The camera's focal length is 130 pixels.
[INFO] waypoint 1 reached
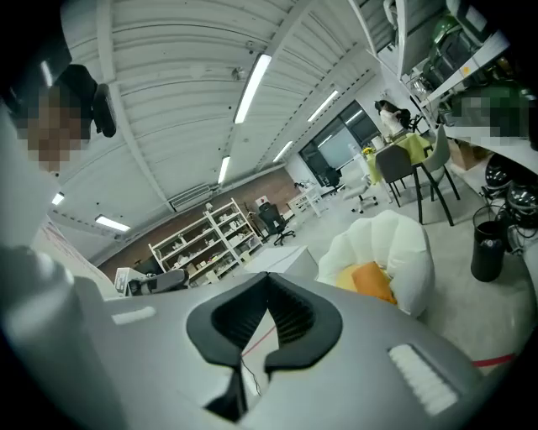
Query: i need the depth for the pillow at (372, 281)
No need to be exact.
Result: About 0.5 meters.
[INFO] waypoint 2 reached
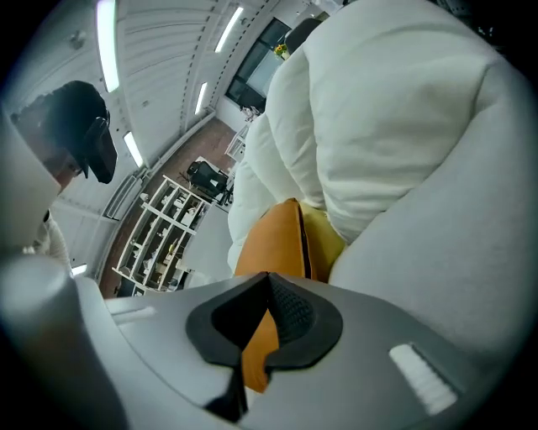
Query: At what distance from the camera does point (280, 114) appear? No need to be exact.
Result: About 0.2 meters.
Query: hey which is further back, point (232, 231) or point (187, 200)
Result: Point (187, 200).
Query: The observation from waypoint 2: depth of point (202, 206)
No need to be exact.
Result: About 3.4 meters.
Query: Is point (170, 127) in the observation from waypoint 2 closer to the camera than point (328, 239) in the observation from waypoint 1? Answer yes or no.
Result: No.
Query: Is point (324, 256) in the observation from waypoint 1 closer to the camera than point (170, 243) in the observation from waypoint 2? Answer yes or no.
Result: Yes.
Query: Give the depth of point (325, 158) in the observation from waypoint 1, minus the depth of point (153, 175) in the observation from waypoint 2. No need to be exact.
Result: 2.1 meters.
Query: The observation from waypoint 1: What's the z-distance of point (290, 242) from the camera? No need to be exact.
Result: About 2.9 meters.
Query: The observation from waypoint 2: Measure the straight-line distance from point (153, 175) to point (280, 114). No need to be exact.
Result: About 4.6 meters.
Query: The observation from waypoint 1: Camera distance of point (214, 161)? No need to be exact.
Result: About 3.1 meters.
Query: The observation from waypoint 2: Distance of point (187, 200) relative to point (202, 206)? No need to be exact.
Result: About 0.5 meters.
